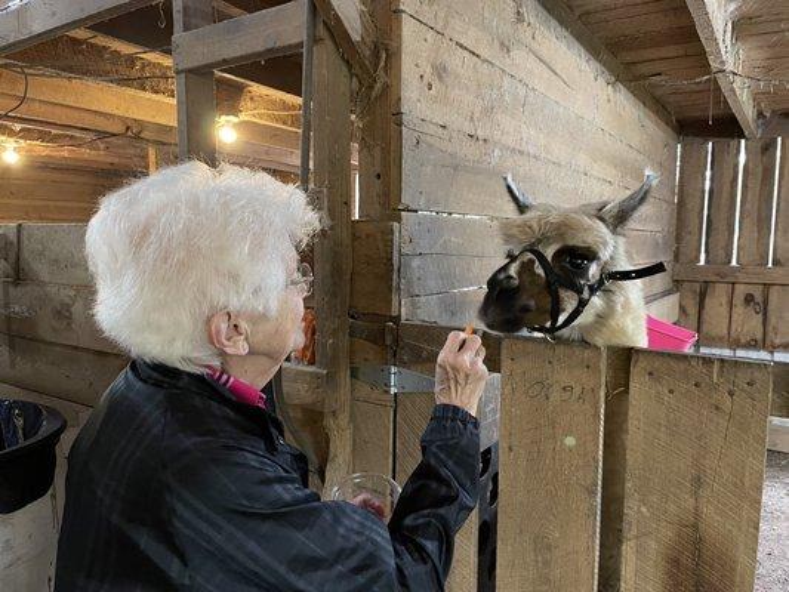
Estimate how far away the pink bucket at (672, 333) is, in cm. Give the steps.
Opposite edges: (646, 322), (697, 341)
Physical size: about 25.3 cm
Size in the image = sqrt((697 - 646)^2 + (341 - 322)^2) = 54 px
Focal length: about 570 px
Distance from the camera = focal length * physical size / size in the image = 570 * 25.3 / 54 = 267.1 cm
